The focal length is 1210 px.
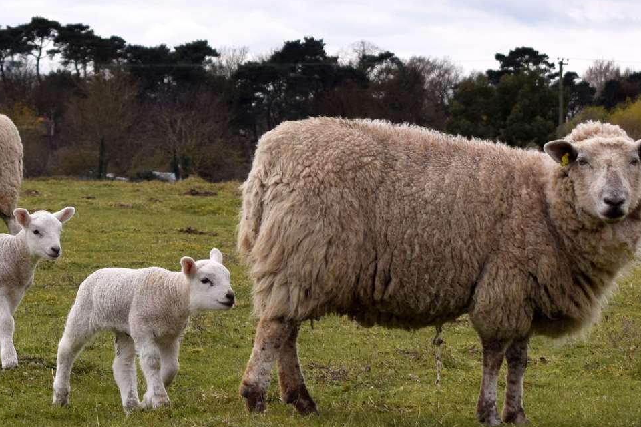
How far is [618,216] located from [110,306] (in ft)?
13.1

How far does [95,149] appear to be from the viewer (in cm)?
5789

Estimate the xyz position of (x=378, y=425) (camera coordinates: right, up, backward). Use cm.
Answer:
(43, -157, -894)

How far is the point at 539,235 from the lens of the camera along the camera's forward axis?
9.42 m

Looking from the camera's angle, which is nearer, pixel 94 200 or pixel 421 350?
pixel 421 350

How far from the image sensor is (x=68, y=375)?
985 centimetres

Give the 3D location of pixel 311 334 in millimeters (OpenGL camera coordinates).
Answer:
(-106, -1414, -14113)

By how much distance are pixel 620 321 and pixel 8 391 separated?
8.10 metres

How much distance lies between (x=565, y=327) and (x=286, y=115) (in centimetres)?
6140

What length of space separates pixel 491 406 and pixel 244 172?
160ft

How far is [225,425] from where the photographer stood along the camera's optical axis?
8.55 meters

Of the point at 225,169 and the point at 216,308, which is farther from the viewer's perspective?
the point at 225,169

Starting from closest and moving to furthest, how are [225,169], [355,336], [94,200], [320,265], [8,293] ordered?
[320,265] < [8,293] < [355,336] < [94,200] < [225,169]

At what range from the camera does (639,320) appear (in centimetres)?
1544

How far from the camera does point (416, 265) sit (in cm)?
927

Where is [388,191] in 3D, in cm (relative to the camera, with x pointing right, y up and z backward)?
(53, 17, -944)

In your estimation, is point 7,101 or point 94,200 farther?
point 7,101

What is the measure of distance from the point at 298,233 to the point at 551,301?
202 centimetres

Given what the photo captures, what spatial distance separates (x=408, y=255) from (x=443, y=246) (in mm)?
275

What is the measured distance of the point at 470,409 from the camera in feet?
33.4

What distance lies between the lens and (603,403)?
10466mm

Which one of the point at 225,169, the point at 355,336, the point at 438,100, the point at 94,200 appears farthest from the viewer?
the point at 438,100

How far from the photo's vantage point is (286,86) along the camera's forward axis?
7038cm
